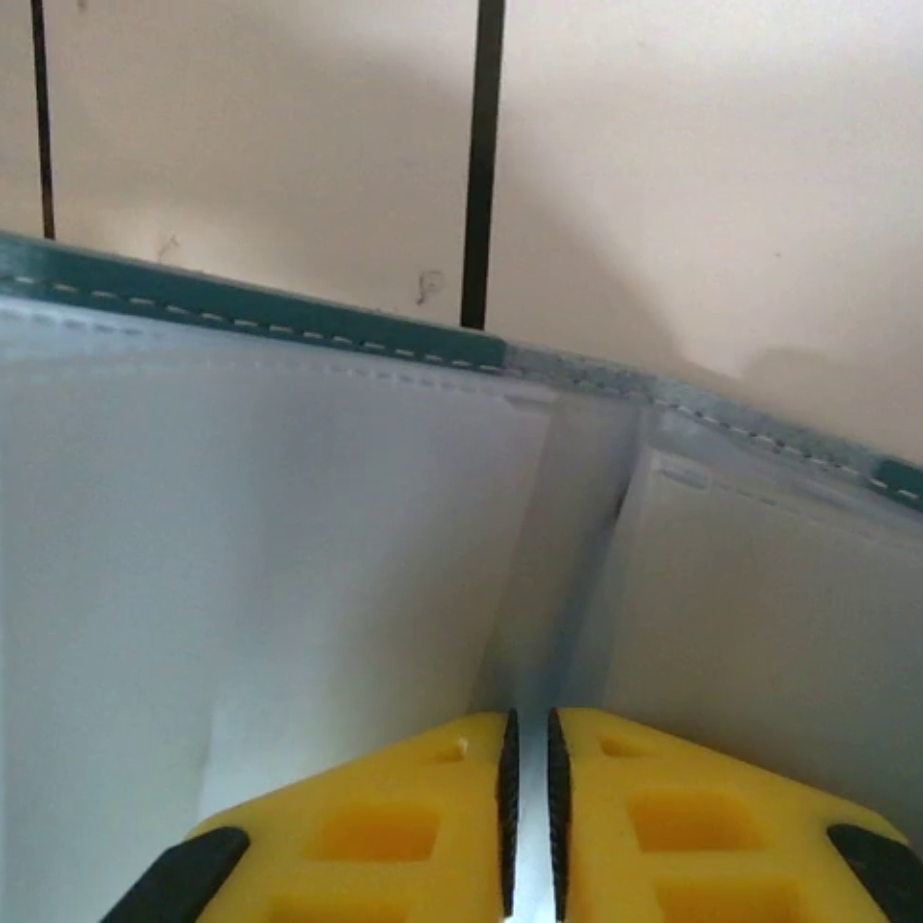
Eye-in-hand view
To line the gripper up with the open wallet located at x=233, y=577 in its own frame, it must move 1.2 inches up.
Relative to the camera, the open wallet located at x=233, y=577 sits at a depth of 2.8 inches.
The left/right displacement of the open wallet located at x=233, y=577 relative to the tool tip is 1.1 inches to the left.
